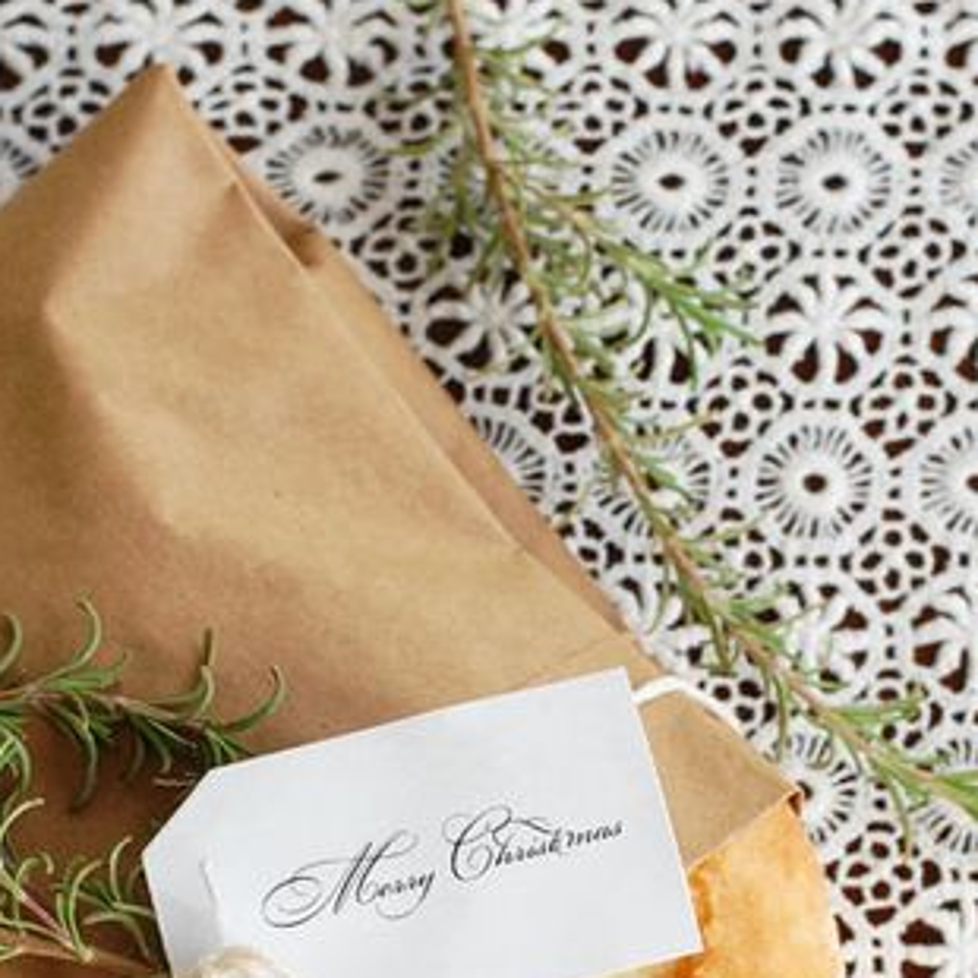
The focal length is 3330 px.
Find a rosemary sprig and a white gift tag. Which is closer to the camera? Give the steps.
Rosemary sprig: pixel (588, 370), depth ~ 70.0 cm
White gift tag: pixel (436, 859), depth ~ 56.4 cm
Compare the depths: 56.4 < 70.0
Answer: white gift tag
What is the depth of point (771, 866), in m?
0.612
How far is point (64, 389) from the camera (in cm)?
60.8
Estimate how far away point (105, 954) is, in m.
0.559
